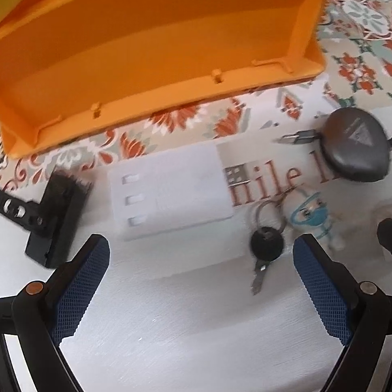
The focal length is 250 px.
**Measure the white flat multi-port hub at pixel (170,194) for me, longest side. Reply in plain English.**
Estimated 7.5 cm.

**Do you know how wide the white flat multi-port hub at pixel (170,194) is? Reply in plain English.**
5.1 cm, roughly.

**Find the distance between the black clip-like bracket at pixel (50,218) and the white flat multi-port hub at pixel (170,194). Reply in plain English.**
~8.2 cm

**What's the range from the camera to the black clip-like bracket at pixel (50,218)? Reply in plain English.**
That's 13.9 cm.

